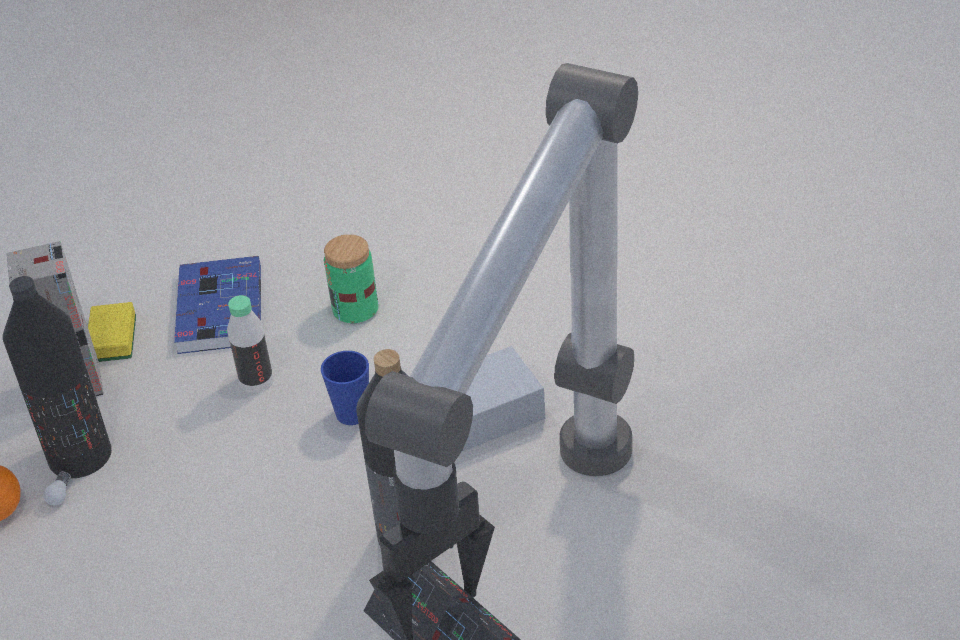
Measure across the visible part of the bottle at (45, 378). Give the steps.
True size ≈ 8.6 cm
Opposite edges: (20, 387), (85, 365)
Apparent size = √((85 − 20)² + (387 − 365)²) = 69 px
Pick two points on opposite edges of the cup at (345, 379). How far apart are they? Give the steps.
True size ≈ 10.1 cm
Opposite edges: (345, 351), (345, 424)
Apparent size = 424 − 351 = 73 px
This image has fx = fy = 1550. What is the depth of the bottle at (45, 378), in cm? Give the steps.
Distance from the camera = focal length × true size / apparent size = 1550 × 8.6 / 69 = 193.2 cm
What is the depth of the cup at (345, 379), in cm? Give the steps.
Distance from the camera = focal length × true size / apparent size = 1550 × 10.1 / 73 = 214.5 cm
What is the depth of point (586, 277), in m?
1.847
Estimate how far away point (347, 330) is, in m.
2.296
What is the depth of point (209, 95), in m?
2.791
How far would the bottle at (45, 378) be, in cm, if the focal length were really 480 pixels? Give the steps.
Distance from the camera = focal length × true size / apparent size = 480 × 8.6 / 69 = 59.8 cm
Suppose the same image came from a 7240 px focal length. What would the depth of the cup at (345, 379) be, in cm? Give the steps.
Distance from the camera = focal length × true size / apparent size = 7240 × 10.1 / 73 = 1001.7 cm
